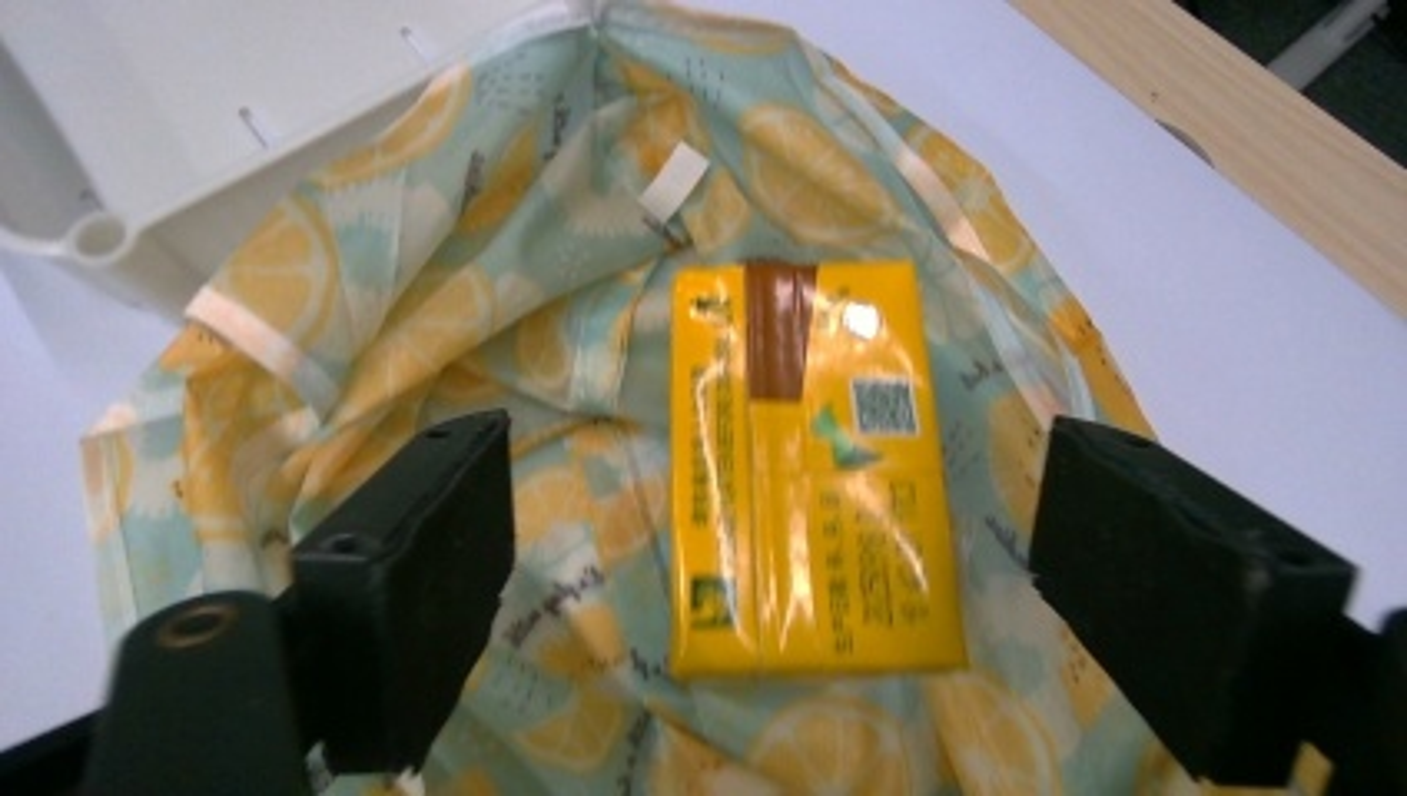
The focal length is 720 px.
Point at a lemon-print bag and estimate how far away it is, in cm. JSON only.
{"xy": [443, 290], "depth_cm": 17.7}
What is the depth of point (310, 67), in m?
0.257
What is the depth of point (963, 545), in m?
0.184
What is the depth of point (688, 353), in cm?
11.2
